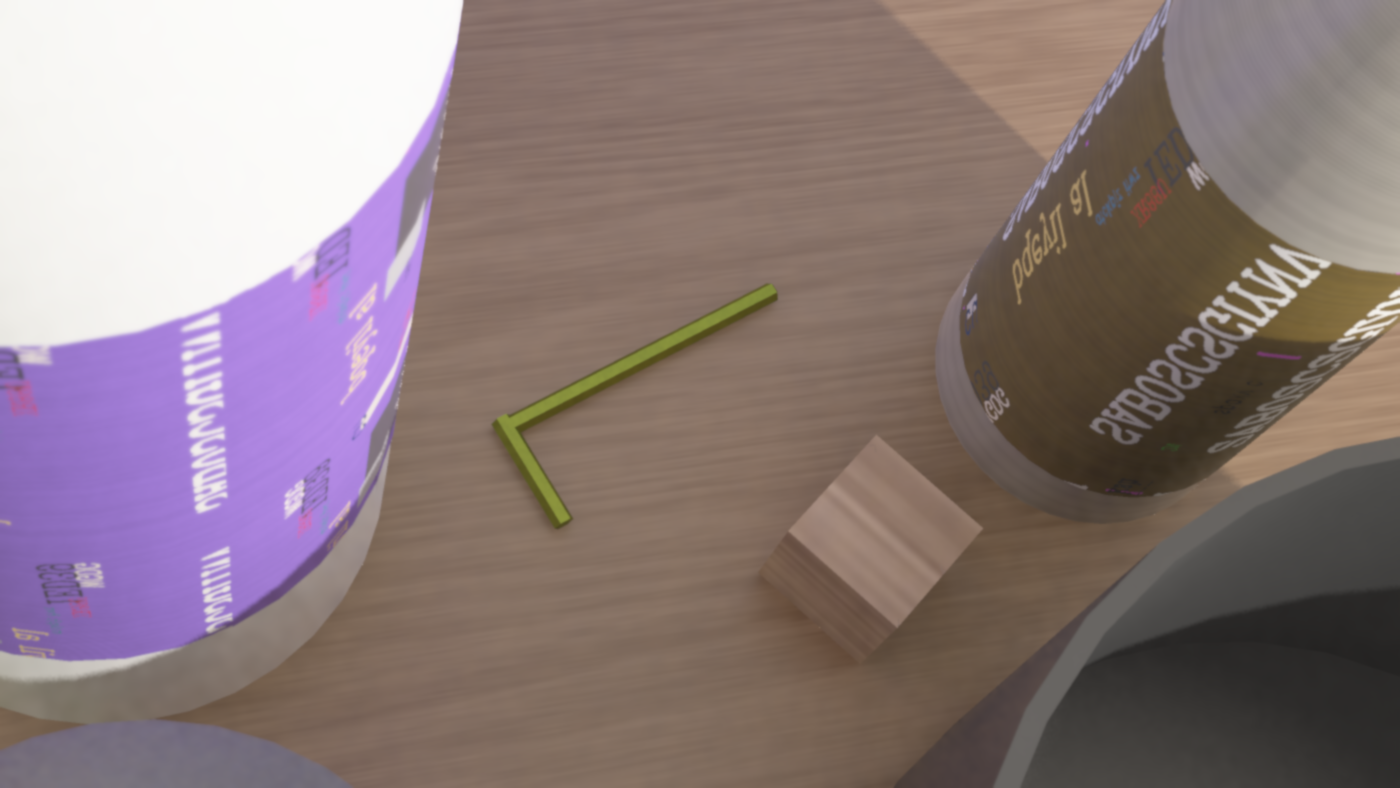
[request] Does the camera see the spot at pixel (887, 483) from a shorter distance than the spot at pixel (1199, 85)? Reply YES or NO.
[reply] NO.
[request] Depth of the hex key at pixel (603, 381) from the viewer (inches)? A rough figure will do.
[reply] ~15 inches.
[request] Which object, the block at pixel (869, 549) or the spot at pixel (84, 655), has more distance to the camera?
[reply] The block at pixel (869, 549).
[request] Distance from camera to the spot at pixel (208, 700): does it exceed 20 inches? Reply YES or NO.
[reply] NO.
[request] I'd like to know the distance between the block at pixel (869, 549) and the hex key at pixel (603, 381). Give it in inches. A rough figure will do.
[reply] ~2 inches.
